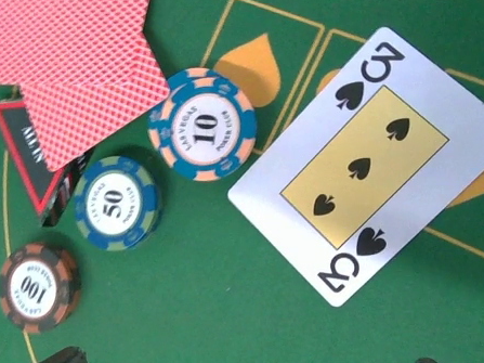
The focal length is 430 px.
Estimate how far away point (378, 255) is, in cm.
15.6
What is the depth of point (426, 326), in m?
0.151
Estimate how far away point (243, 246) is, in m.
0.172
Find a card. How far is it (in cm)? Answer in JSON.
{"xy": [393, 139], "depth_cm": 15.5}
